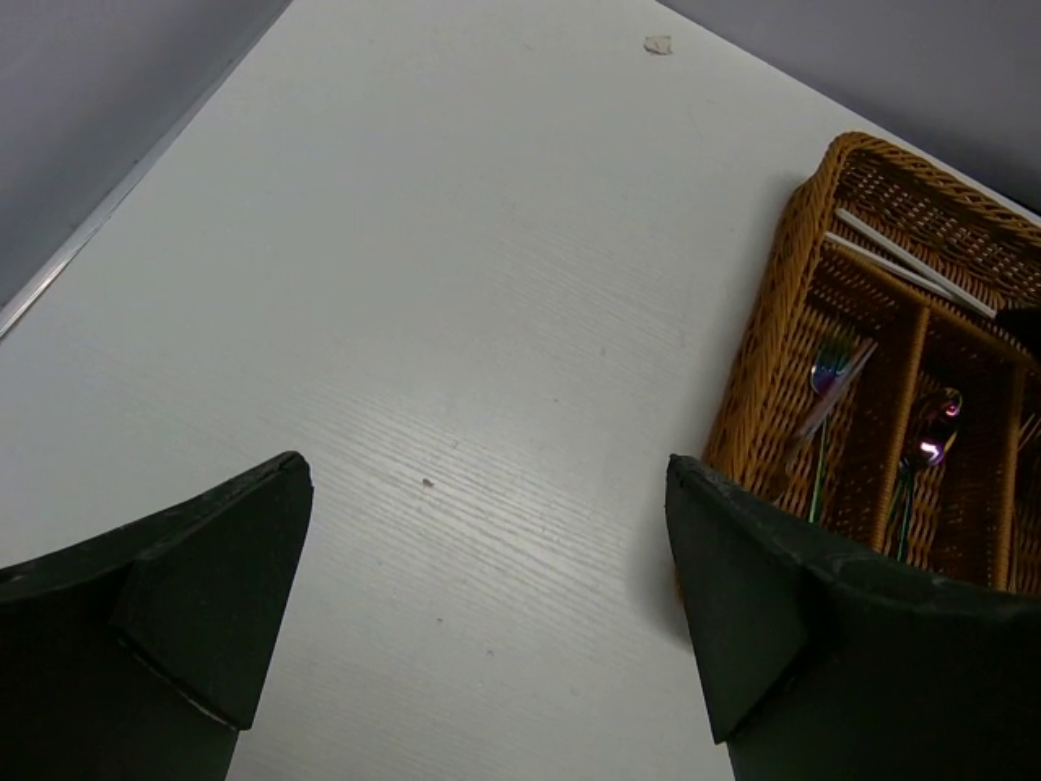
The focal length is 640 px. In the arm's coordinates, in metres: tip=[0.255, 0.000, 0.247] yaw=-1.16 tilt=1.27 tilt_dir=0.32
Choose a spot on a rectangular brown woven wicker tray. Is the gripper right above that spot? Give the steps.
Rectangular brown woven wicker tray: at (973, 524)
Where the gripper would land: (388, 571)
Offset right in the picture ~ 0.384 m
Offset up in the picture ~ 0.037 m
Picture right, in the arm's axes = (cos(yaw), sin(yaw)) = (cos(-1.16), sin(-1.16)) = (0.399, -0.917)
Picture up, in the arm's axes = (-sin(yaw), cos(yaw)) = (0.917, 0.399)
Move = offset right * picture right + offset up * picture up = 0.384 * (0.399, -0.917) + 0.037 * (0.917, 0.399) = (0.187, -0.337) m
Target = tip + move = (0.255, 0.000) + (0.187, -0.337) = (0.442, -0.337) m
Distance to move = sqrt(0.187**2 + (-0.337)**2) = 0.385 m
Lined up (within 0.02 m)? 0.385 >= 0.02, so no
